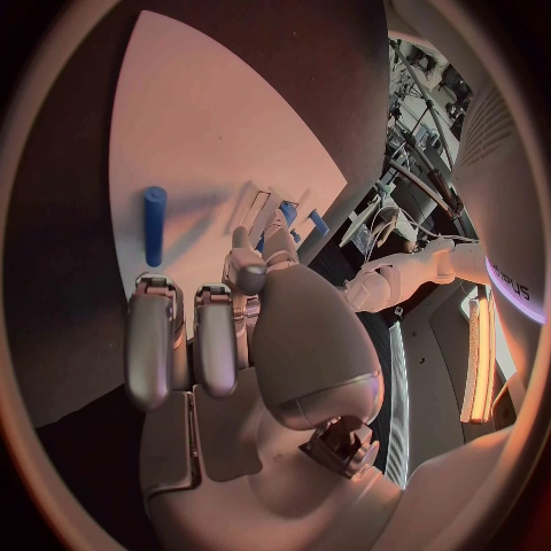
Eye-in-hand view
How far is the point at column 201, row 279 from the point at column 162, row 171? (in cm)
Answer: That's roughly 13.2 centimeters.
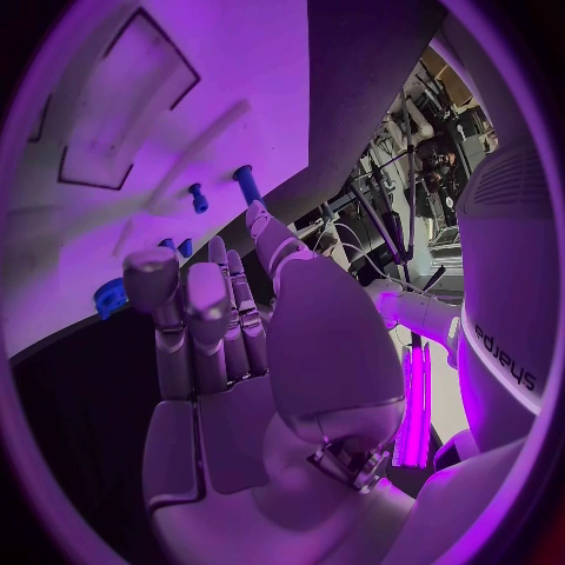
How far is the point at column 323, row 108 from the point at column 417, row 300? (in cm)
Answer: That's roughly 45.1 centimeters.
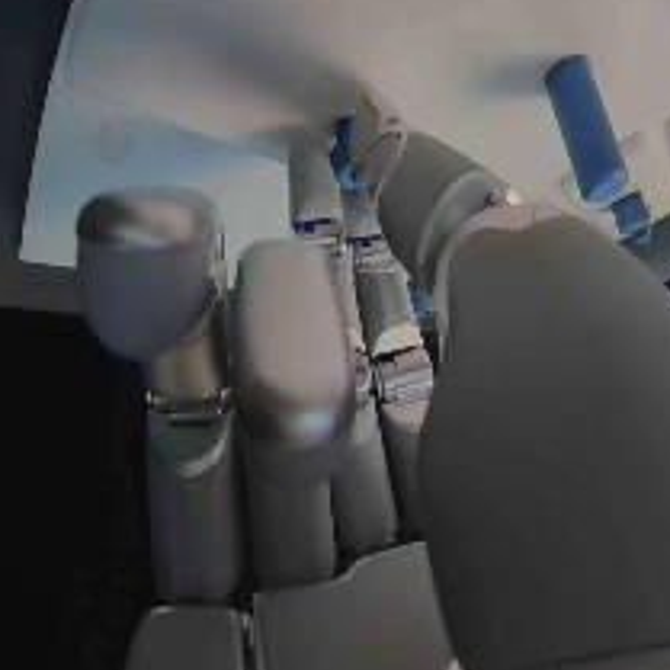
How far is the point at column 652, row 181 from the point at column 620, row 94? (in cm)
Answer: That's roughly 10.3 centimeters.
